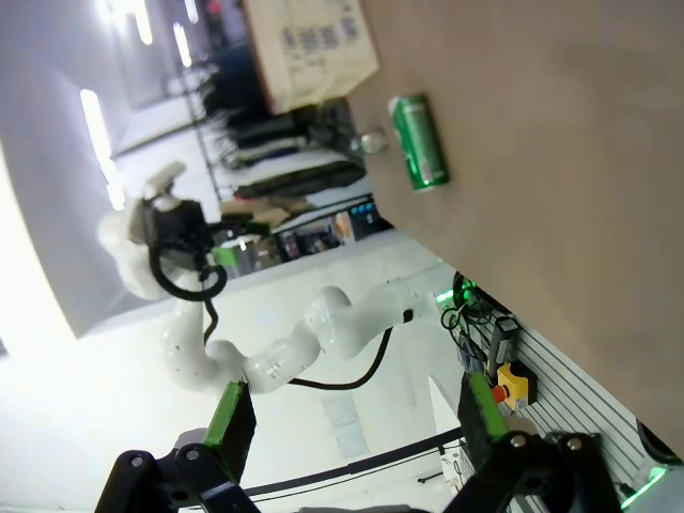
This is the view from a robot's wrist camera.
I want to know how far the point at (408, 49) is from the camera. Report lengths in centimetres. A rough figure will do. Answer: That's 50 cm.
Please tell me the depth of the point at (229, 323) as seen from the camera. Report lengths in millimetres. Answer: Its depth is about 1663 mm.
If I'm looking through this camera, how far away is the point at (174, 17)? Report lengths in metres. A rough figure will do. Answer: Roughly 1.81 m from the viewpoint.
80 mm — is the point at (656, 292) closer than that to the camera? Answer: No
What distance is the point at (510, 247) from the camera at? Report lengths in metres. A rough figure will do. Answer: It's roughly 0.41 m from the lens.
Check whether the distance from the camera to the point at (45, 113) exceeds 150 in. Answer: No
